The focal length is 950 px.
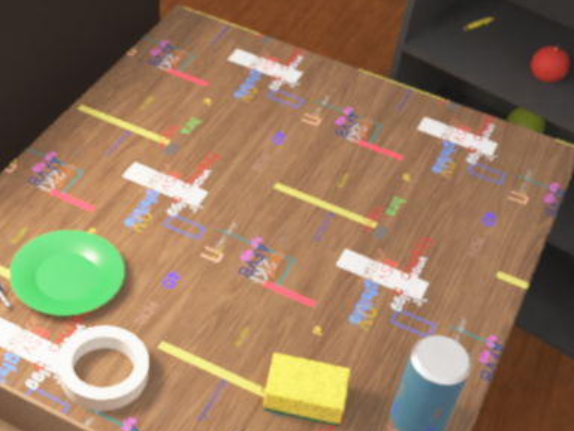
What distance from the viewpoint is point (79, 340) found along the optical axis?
111.6 centimetres

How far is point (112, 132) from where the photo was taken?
1427 millimetres

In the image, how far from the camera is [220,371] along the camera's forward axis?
1138mm

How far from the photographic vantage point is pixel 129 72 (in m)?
1.536

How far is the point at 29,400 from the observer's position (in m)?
0.990

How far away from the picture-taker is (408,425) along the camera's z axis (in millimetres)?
1087

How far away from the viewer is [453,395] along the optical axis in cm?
104.3
